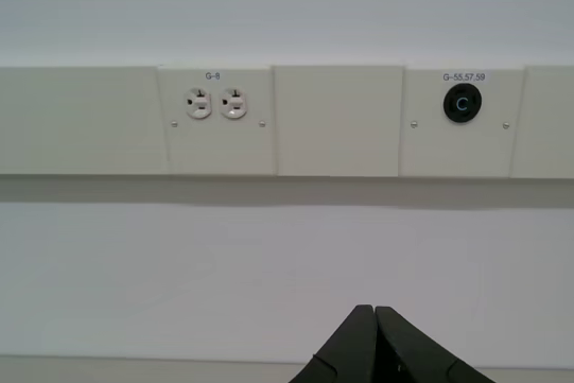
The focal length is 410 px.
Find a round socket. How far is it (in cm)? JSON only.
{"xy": [463, 98], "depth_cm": 45.8}
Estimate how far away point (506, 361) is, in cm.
64.0
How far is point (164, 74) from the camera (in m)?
0.47
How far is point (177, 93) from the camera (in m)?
0.47
